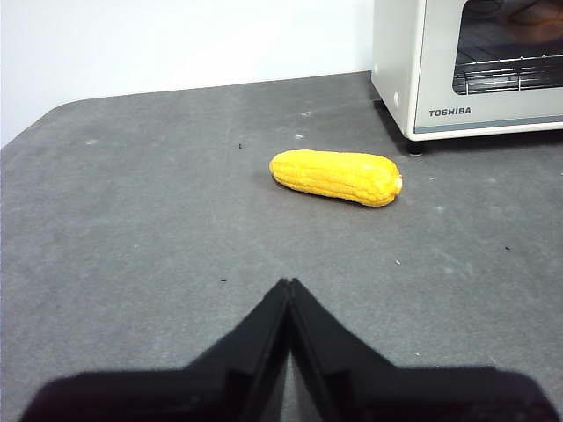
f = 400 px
Which of these is closer to the viewer: the spot at x=183, y=208 or the spot at x=462, y=359?
The spot at x=462, y=359
Would the spot at x=245, y=279 be more than 0.5 m from the camera in this shot? Reply YES or NO.
NO
Estimate the camera's range to the spot at x=165, y=367.
Roughly 0.243 m
Which sits further from the lens, the spot at x=257, y=125 or the spot at x=333, y=207?
The spot at x=257, y=125
